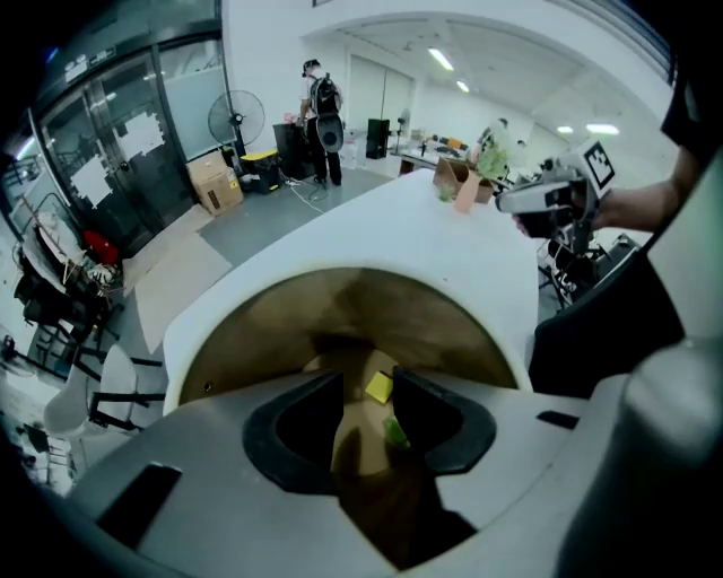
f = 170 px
What's the distance to the surface at 447,137 from the camera position? Measure in mm. Tell me briefly.

The camera is 4616 mm from the surface at 447,137.

Camera distance of the surface at 337,239? Measure in mm. Tell me briefly.

I'd say 374 mm.

Tell me the distance from the viewpoint to the surface at 249,211. Measure in mm. Tell me briefly.

Maybe 1718 mm.

need distance the surface at 416,256 to the surface at 459,261
Measure in mm. Tell me briefly.

108 mm or so.

From the camera, how far is the surface at 237,253? Measure in mm. Tell me briefly.

It's 1328 mm away.

Guess how far the surface at 459,261 is from the lens. Measure in mm. Tell me briefly.

Looks like 367 mm.

Find the depth of the surface at 520,355. Measure in mm. Tell me briefly.

It's roughly 244 mm from the lens.

